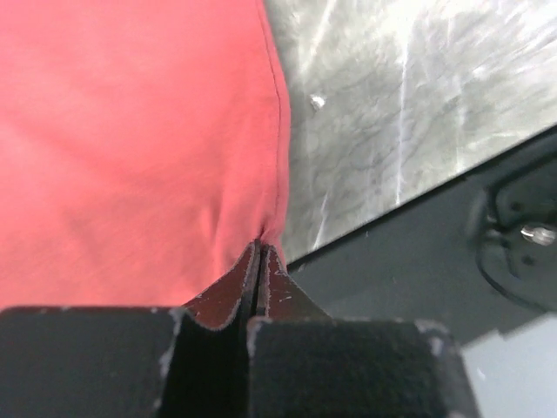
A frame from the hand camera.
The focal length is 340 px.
Question: Check which of point 247,255 and point 232,121 is farther from the camera.
Answer: point 232,121

Question: Tell me the distance from the viewpoint to point 151,262. Answer in cm.
Answer: 18.3

Question: Quick one: depth of point 86,50 in cm?
Answer: 14.8

Question: For the log: distance between point 151,262 and point 466,347 in cm?
Answer: 21.7

Question: How much more distant from the viewpoint is point 466,347 than point 484,203 in cm?
Answer: 3.2

